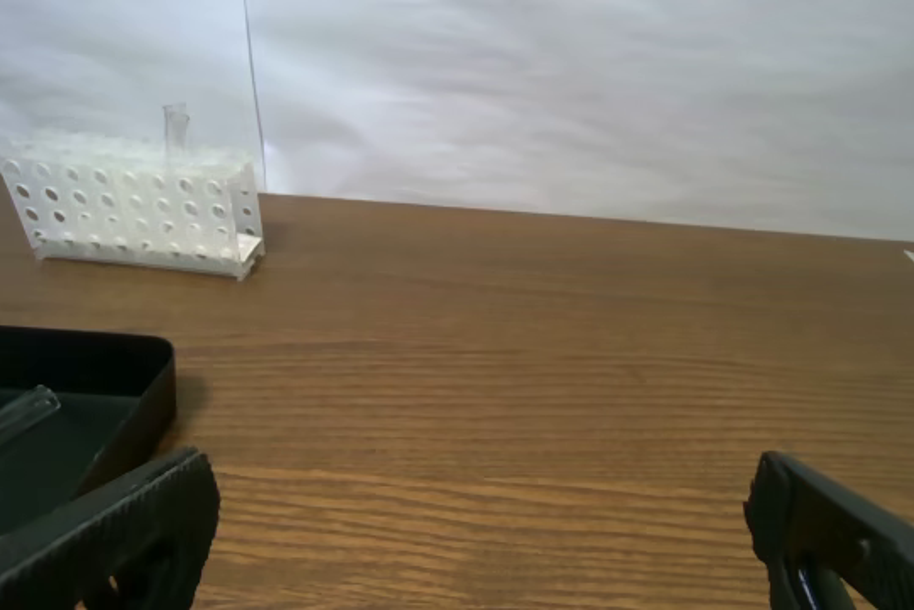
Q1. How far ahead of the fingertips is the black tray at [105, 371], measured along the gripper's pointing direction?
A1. 19.4 cm

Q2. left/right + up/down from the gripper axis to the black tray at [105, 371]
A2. Left by 22.8 cm, then down by 11.4 cm

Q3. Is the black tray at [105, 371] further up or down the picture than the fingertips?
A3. Up

